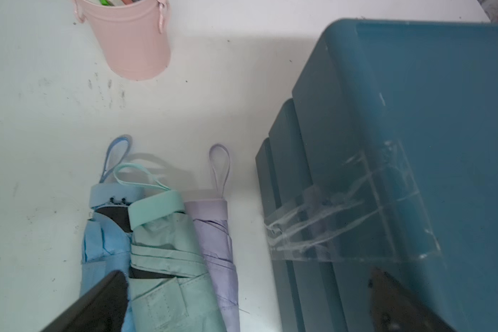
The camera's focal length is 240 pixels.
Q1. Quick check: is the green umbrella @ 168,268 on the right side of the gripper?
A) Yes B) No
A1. B)

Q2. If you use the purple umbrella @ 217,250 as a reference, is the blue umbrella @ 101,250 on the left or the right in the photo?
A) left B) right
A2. A)

